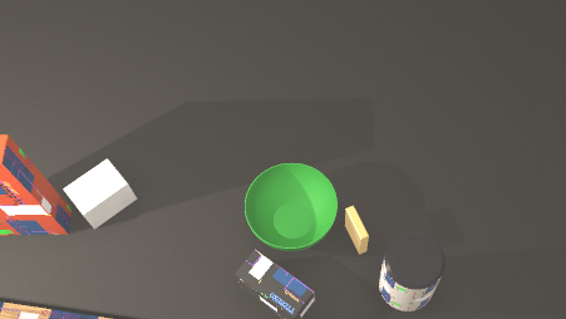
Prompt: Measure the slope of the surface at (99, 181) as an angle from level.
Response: Around 0 degrees

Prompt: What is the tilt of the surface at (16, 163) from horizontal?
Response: Around 90 degrees

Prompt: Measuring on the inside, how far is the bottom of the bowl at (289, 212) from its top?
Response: Around 0.06 m

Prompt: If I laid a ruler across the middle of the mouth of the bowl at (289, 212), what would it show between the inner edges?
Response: Around 0.12 m

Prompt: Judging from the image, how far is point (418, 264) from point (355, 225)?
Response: Around 0.11 m

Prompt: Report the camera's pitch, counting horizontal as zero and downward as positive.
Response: Around 63 degrees

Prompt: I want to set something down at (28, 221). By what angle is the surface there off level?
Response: Around 90 degrees

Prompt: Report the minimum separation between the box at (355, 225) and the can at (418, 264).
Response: Around 0.03 m

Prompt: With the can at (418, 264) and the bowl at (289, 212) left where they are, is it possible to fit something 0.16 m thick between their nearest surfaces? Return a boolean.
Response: False

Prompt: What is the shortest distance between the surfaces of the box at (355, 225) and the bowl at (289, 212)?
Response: Around 0.01 m

